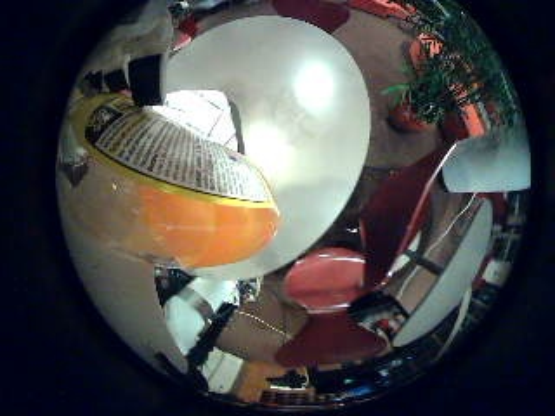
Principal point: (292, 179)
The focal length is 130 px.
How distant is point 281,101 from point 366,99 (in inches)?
7.45

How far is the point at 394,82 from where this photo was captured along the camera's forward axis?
1.092 meters

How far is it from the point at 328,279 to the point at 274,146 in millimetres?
759

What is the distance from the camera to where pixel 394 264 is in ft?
0.677

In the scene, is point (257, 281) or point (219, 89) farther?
point (257, 281)

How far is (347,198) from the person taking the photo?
9.15 inches

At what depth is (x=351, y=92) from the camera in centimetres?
25.1

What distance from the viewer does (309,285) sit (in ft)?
1.909

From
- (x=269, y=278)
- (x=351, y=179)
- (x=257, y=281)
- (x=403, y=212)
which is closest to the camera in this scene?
(x=351, y=179)

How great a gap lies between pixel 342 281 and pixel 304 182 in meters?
0.725

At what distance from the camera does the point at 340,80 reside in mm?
255

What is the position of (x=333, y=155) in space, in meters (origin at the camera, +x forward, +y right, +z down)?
(0.241, 0.072, -0.032)

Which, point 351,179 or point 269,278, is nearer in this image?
point 351,179

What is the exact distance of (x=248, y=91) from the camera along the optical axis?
267 mm

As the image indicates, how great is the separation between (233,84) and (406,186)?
1.897 feet

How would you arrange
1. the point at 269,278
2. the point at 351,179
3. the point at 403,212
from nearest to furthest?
the point at 351,179 → the point at 403,212 → the point at 269,278

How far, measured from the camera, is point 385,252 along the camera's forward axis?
0.258m

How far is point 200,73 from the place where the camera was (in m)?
0.291

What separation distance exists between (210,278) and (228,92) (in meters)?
0.466

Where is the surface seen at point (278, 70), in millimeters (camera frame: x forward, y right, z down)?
(269, -42, -251)

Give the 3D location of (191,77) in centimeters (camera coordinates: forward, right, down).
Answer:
(29.3, -34.7, -31.8)

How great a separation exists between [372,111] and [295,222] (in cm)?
130.1

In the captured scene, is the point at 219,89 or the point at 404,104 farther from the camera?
the point at 404,104
